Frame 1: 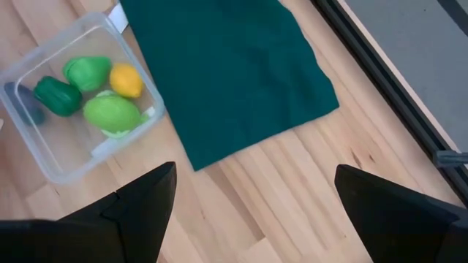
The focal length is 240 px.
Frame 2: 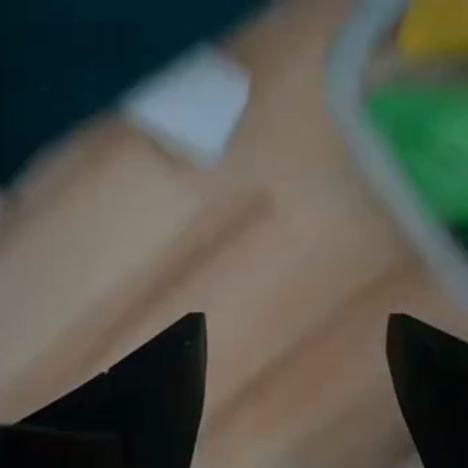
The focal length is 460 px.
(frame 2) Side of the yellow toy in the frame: right.
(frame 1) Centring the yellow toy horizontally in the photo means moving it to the right.
